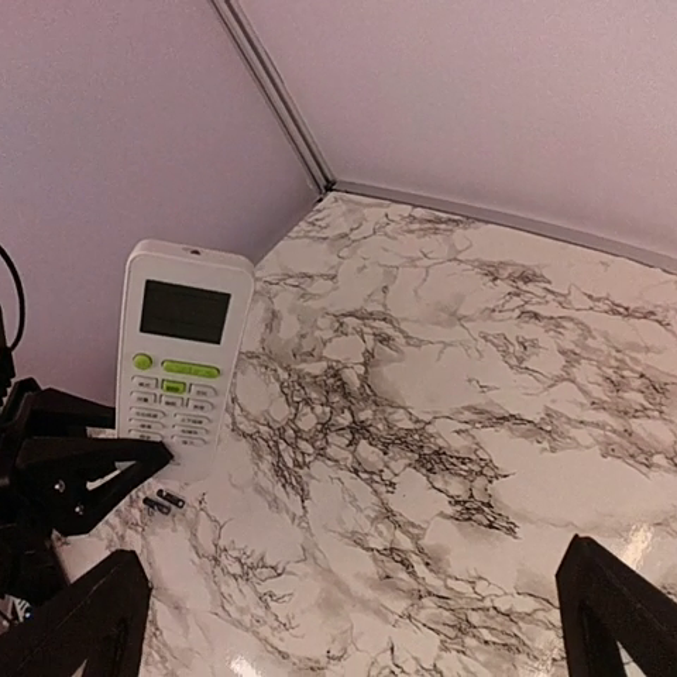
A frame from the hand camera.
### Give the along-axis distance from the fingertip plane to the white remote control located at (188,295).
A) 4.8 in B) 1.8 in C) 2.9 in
A

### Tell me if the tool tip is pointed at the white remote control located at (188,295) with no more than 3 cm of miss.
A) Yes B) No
B

